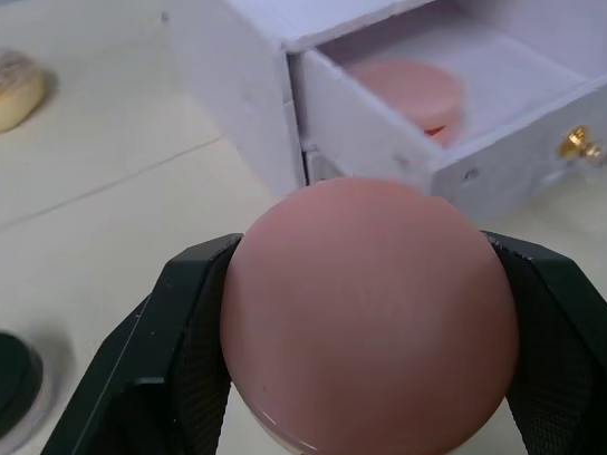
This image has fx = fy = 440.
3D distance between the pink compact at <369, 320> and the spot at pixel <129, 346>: 0.038 metres
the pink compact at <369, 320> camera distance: 0.077 metres
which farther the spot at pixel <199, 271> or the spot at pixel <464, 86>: the spot at pixel <464, 86>
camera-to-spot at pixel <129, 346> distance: 0.064 metres
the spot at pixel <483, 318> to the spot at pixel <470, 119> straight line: 0.144 metres
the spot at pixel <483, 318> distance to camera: 0.077 metres
